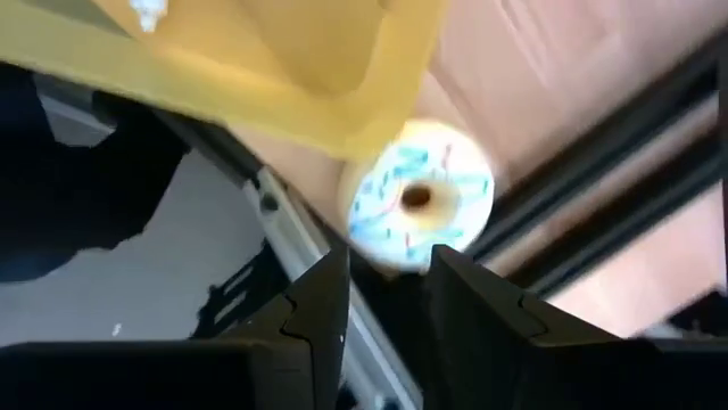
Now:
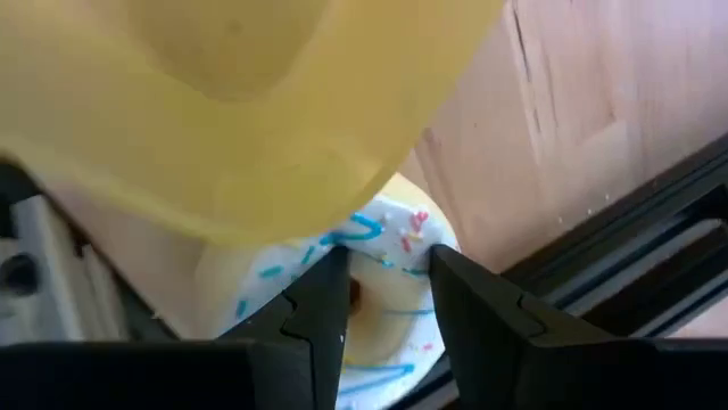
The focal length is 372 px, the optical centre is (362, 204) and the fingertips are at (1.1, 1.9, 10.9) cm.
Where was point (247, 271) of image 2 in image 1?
[360, 183]
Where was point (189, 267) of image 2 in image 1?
[336, 179]
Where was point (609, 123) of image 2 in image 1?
[604, 36]
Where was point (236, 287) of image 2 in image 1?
[354, 195]
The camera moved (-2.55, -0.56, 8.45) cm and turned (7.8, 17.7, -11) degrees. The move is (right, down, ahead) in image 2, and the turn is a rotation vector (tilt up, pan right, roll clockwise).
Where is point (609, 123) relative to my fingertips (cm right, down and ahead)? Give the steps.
In image 1: (604, 36)
Lens distortion: small
Corrected for the turn = (604, 36) rotated by (-7.8, -17.7, 11) degrees = (476, 142)
Disparity in x = 476 − 609 = -133 px
Pixels from centre = 476 − 362 = 114 px
Depth = (focal length × move right − pixels from centre × move ahead) ÷ disparity = (372 × (-2.55) − 114 × 8.45) ÷ (-133) = (-948.6 − 963.3) ÷ (-133) = -1911.9 ÷ (-133) = 14.4 cm
Right of the camera ≈ 9.7 cm
Down from the camera ≈ -3.2 cm
From the fingertips = (right, down, depth) − fingertips = (9.7, -3.2, 14.4) − (1.1, 1.9, 10.9) = (8.6, -5.1, 3.5) cm
Between the fingers? no
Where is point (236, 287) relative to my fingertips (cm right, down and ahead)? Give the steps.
In image 1: (354, 195)
Lens distortion: small
Corrected for the turn = (354, 195) rotated by (-7.8, -17.7, 11) degrees = (232, 234)
Disparity in y = 234 − 287 = -53 px
Pixels from centre = 234 − 204 = 30 px
Depth = (focal length × move down − pixels from centre × move ahead) ÷ disparity = (372 × (-0.56) − 30 × 8.45) ÷ (-53) = (-208.32 − 253.5) ÷ (-53) = -461.82 ÷ (-53) = 8.7 cm
Right of the camera = (x − centre x) × depth ÷ focal length = (236 − 362) × 8.7 ÷ 372 = -2.9 cm
Down from the camera = (y − centre y) × depth ÷ focal length = (287 − 204) × 8.7 ÷ 372 = 1.9 cm
From the fingertips = (right, down, depth) − fingertips = (-2.9, 1.9, 8.7) − (1.1, 1.9, 10.9) = (-4.0, 0.0, -2.2) cm
Between the fingers? maybe
